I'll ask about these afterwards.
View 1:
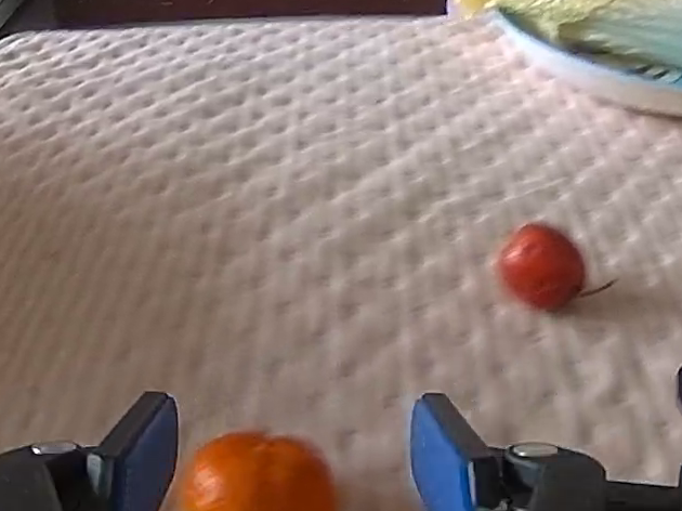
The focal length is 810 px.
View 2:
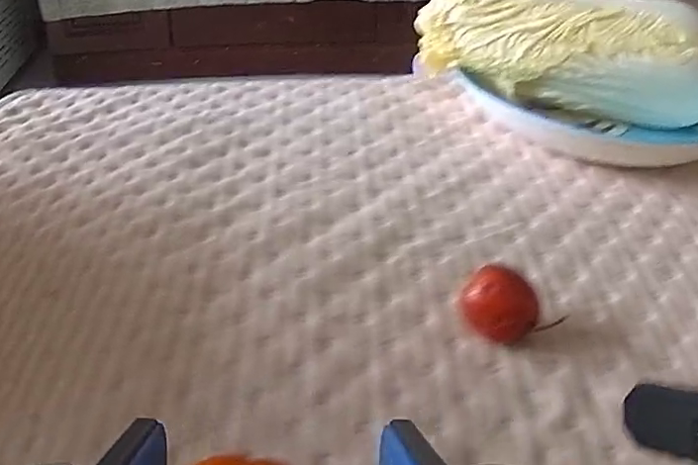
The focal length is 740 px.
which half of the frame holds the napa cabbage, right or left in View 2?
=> right
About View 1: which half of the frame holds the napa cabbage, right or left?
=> right
